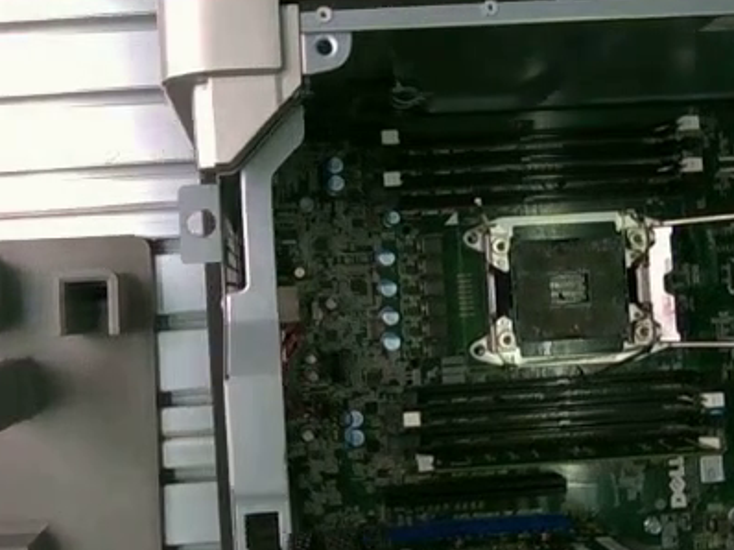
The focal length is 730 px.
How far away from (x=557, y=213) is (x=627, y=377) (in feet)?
0.293

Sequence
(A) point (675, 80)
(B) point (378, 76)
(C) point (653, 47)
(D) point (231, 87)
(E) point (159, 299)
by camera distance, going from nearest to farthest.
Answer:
(D) point (231, 87) < (C) point (653, 47) < (B) point (378, 76) < (A) point (675, 80) < (E) point (159, 299)

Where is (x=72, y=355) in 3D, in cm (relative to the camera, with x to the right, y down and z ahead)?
(-14.9, 4.1, 35.7)

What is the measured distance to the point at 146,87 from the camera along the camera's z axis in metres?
0.372

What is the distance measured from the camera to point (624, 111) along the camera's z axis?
15.16 inches

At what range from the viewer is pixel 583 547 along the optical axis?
34.0 cm

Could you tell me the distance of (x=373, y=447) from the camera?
36.4cm

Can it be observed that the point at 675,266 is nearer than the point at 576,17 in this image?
No

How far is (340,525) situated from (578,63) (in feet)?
0.774

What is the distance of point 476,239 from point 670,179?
10.2cm

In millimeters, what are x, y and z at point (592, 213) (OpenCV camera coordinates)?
(112, -31, 382)

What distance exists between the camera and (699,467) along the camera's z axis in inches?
15.28

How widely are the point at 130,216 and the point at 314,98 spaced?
11.7 centimetres

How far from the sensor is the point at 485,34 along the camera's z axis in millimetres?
234

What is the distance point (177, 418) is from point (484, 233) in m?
0.182

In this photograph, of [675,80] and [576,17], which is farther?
[675,80]

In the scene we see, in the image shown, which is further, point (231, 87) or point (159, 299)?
point (159, 299)

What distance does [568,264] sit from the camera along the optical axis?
1.243ft

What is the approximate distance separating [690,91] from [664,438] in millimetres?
171

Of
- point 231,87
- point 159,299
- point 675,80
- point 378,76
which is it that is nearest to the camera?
point 231,87

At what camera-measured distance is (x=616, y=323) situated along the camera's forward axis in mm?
381

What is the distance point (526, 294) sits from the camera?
1.232 feet

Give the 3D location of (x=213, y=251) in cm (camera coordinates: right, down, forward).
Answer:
(-4.8, -0.7, 22.4)
